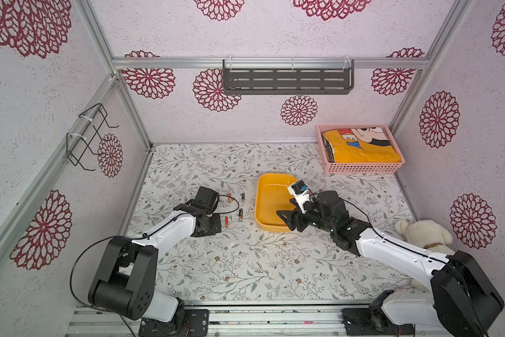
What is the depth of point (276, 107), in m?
1.138
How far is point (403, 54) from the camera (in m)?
0.956
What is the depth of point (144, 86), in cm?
104.2
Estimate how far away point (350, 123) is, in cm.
120.8
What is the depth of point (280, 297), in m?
0.806
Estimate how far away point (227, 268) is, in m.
0.862
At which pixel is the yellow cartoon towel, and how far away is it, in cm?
(362, 145), 113.5 cm
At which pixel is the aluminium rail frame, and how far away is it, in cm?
(190, 325), 74.8 cm
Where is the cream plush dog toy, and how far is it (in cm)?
(431, 235), 85.1 cm
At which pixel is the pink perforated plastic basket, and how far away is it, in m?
(346, 149), 1.087 m
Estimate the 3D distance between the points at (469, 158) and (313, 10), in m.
0.702
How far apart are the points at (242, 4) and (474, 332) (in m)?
0.988
